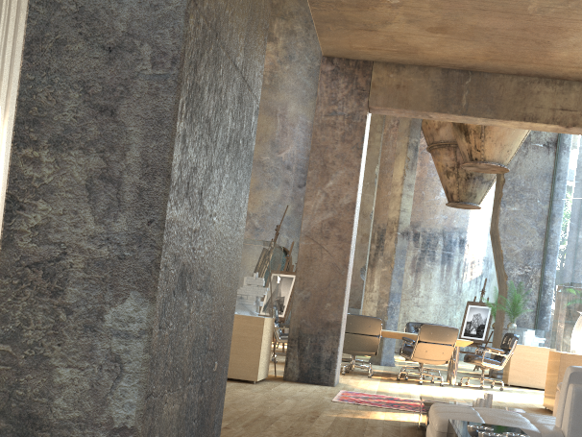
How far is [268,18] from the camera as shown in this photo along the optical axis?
346 centimetres

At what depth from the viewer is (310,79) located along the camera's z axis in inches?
986

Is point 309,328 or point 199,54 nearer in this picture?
point 199,54

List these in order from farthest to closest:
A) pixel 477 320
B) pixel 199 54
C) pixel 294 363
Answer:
pixel 477 320, pixel 294 363, pixel 199 54

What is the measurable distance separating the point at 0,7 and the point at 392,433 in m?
15.6

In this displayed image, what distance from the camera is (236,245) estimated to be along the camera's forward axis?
327cm

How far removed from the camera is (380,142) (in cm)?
1709

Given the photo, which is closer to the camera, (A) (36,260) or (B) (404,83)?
(A) (36,260)

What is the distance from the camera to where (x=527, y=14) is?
810cm

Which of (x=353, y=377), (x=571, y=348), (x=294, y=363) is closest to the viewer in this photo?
(x=294, y=363)

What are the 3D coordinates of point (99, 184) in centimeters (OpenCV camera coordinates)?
(-51, -9, 233)

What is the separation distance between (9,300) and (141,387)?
1.42 feet

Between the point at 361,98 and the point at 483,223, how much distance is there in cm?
1435

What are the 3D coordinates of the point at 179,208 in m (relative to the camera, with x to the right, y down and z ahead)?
(-0.31, -0.02, 2.42)

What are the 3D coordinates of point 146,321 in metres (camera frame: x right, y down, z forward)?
(-0.39, 0.28, 2.26)

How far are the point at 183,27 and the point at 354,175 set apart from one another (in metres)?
7.75

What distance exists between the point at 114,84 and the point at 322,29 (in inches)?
284

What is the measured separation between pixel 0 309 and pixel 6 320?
0.03m

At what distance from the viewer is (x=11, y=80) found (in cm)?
1943

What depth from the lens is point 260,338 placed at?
9.01m

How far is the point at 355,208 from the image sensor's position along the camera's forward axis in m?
9.99

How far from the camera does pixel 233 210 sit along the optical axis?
3.16 metres
